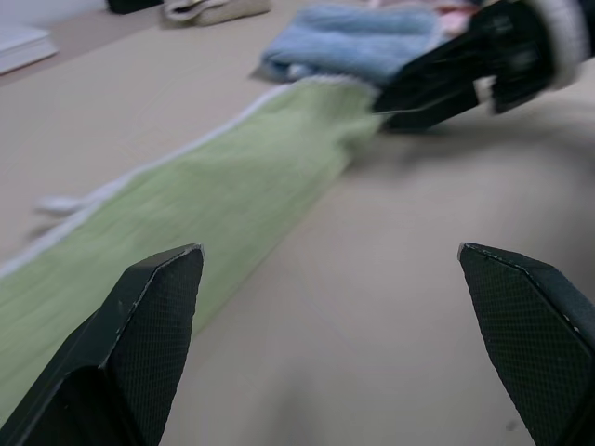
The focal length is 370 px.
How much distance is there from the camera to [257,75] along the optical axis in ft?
1.168

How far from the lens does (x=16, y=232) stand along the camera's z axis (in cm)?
20.8

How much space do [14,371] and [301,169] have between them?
0.576 feet

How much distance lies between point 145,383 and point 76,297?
0.423ft

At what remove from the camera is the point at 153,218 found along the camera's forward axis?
206 mm

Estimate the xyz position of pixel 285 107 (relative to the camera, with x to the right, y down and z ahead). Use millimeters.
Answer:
(-9, -96, 299)

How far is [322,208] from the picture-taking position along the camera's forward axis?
211mm

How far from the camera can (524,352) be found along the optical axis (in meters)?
0.073

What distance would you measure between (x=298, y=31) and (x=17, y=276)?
1.027 feet

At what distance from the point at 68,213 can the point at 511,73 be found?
278mm

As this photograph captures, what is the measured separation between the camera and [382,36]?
1.085 feet

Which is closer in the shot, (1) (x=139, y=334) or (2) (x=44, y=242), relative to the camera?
(1) (x=139, y=334)

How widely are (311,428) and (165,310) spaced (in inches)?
3.26

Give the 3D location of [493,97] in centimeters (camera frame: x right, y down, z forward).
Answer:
(12.3, -8.1, 22.9)

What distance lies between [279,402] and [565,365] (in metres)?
0.100

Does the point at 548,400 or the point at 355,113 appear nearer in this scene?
the point at 548,400

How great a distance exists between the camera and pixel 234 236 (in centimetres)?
19.6

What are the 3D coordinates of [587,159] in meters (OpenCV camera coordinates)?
(0.180, -0.041, 0.225)

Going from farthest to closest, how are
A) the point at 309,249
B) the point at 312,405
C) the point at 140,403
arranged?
1. the point at 309,249
2. the point at 312,405
3. the point at 140,403

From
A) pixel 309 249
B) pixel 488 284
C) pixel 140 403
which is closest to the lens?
pixel 140 403

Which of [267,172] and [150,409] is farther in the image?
[267,172]

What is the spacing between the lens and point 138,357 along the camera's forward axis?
0.209 feet

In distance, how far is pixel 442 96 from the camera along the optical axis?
23.5 centimetres
